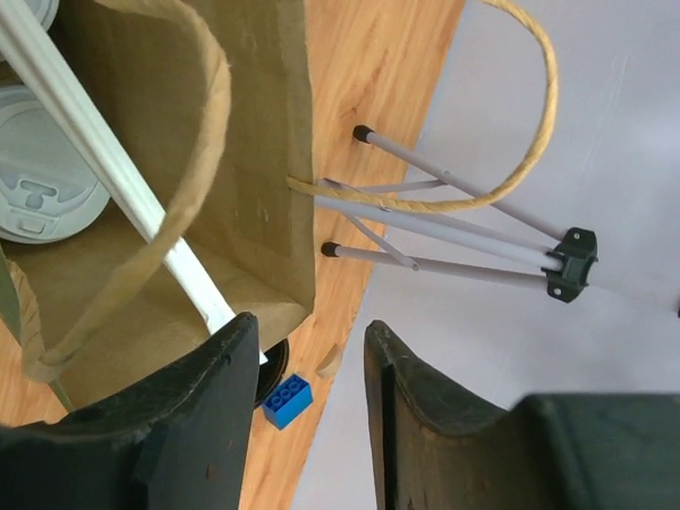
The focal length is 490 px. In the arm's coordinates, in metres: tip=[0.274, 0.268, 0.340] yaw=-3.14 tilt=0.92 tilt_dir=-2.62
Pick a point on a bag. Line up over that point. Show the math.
Bag: pixel (128, 51)
Where the gripper would land: (41, 191)
Offset right in the image ~ 0.047 m
Offset up in the image ~ 0.072 m
Image right, in the arm's axes = (cos(yaw), sin(yaw)) = (cos(-3.14), sin(-3.14)) = (-1.000, -0.002)
Image up, in the arm's axes = (-sin(yaw), cos(yaw)) = (0.002, -1.000)
Move = offset right * image right + offset up * image up = 0.047 * (-1.000, -0.002) + 0.072 * (0.002, -1.000) = (-0.047, -0.072) m
Target = tip + move = (0.274, 0.268) + (-0.047, -0.072) = (0.227, 0.196) m
Distance to move = sqrt((-0.047)**2 + (-0.072)**2) = 0.086 m
Already lined up (within 0.02 m)? 0.086 >= 0.02, so no
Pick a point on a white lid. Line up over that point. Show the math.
White lid: pixel (45, 193)
Where the gripper would land: (41, 191)
Offset right in the image ~ 0.002 m
Offset up in the image ~ -0.002 m
Image right, in the arm's axes = (cos(yaw), sin(yaw)) = (cos(-3.14), sin(-3.14)) = (-1.000, -0.002)
Image up, in the arm's axes = (-sin(yaw), cos(yaw)) = (0.002, -1.000)
Move = offset right * image right + offset up * image up = 0.002 * (-1.000, -0.002) + (-0.002) * (0.002, -1.000) = (-0.002, 0.002) m
Target = tip + move = (0.274, 0.268) + (-0.002, 0.002) = (0.272, 0.270) m
Distance to move = sqrt((-0.002)**2 + 0.002**2) = 0.003 m
Already lined up (within 0.02 m)? 0.003 < 0.02, so yes
